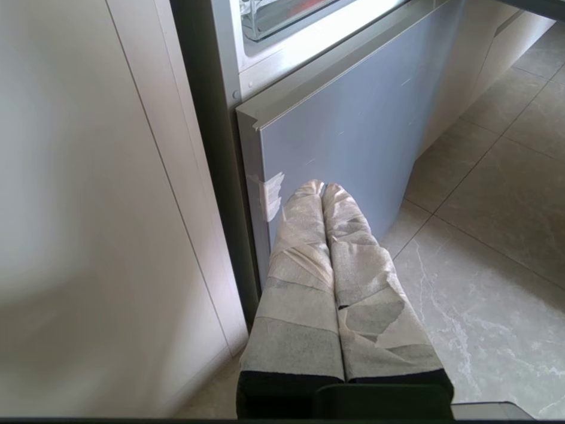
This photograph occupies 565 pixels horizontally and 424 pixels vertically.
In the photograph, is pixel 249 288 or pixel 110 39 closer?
pixel 110 39

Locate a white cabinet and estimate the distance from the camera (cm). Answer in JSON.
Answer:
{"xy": [52, 207], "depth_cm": 44.5}

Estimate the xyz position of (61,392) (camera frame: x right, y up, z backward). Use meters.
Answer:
(-0.369, -0.301, -0.646)

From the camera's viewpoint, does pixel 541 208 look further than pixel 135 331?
Yes

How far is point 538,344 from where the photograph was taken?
1143mm

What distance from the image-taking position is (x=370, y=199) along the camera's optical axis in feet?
3.37

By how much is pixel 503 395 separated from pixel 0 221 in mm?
1194

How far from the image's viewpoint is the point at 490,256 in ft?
4.40

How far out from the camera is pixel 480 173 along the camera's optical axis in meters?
1.59

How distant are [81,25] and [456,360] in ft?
3.92

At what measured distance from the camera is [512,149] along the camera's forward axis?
1687 millimetres

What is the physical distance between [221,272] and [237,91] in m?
0.41

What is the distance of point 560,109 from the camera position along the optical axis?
1.85 m

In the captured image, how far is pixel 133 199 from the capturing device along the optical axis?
1.734 ft

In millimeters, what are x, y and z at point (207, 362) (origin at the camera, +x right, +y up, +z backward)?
(-198, -396, -1024)

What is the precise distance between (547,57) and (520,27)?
0.60 meters

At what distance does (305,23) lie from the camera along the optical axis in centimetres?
59.2

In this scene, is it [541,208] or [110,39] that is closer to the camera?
[110,39]
